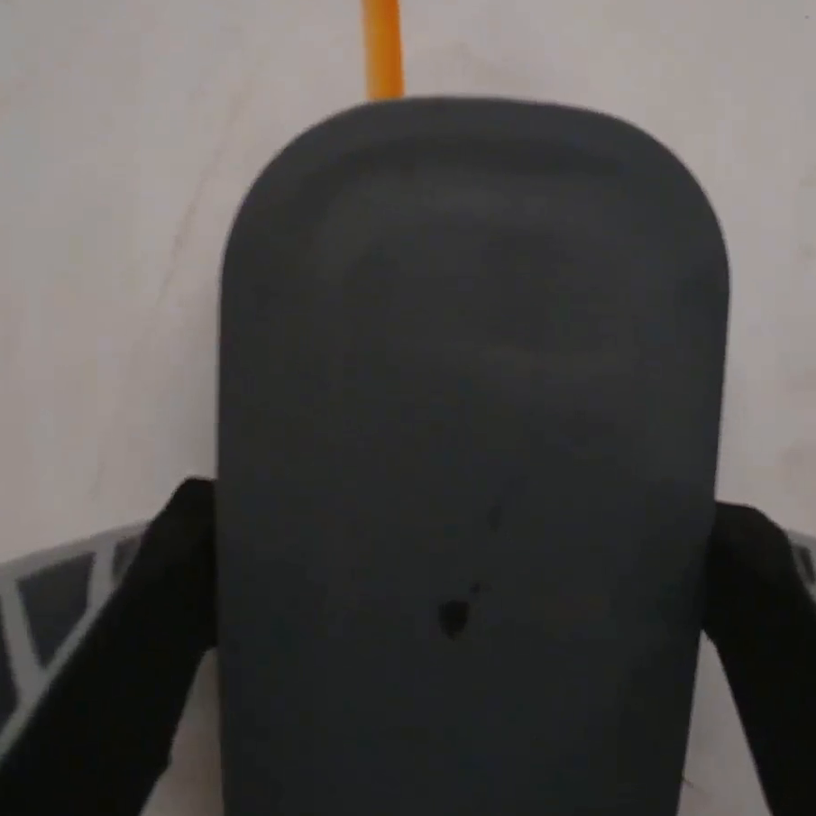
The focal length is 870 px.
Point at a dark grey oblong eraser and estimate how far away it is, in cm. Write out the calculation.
Location: (476, 296)
Edges: (217, 557), (701, 570)
Size in pixels = √((701 − 217)² + (570 − 557)²) = 484 px
Physical size ≈ 5.4 cm
Depth = focal length × physical size / size in pixels = 870 × 5.4 / 484 = 9.7 cm
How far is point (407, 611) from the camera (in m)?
0.09
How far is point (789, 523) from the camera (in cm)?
13.1
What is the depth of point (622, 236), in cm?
9.2
